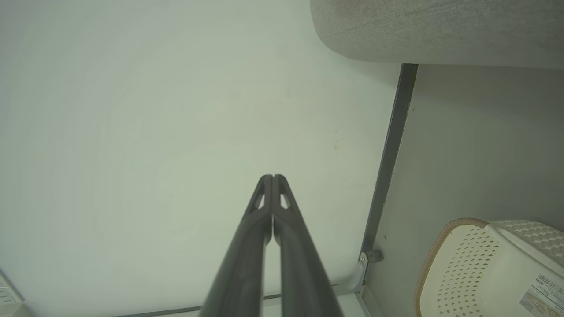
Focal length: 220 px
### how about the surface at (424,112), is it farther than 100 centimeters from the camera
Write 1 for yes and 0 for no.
0

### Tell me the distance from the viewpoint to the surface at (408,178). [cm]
It's about 66.2 centimeters away.

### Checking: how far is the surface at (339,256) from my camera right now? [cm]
I'd estimate 90.3 centimeters.

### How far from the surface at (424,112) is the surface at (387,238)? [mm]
About 472 millimeters apart.

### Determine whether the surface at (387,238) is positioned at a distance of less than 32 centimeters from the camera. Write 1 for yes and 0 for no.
0

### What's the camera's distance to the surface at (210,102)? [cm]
Its depth is about 53.4 centimeters.

